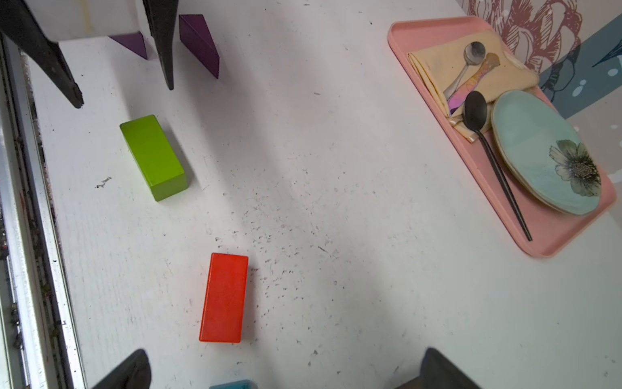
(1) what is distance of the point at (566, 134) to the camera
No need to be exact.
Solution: 49 cm
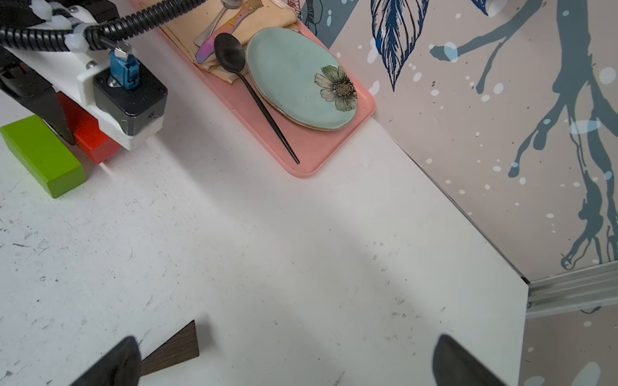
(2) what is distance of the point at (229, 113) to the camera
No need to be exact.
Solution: 39 cm
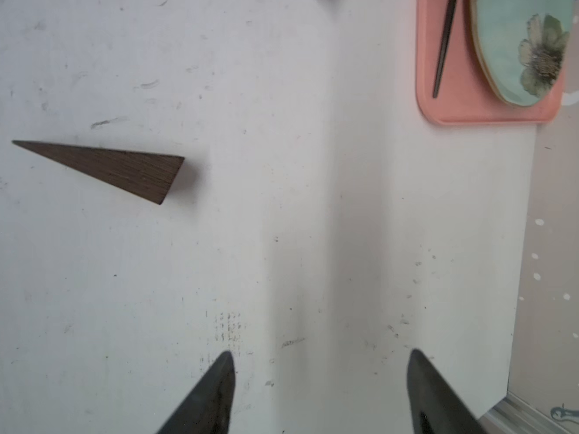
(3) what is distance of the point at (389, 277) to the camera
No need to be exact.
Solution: 28 cm
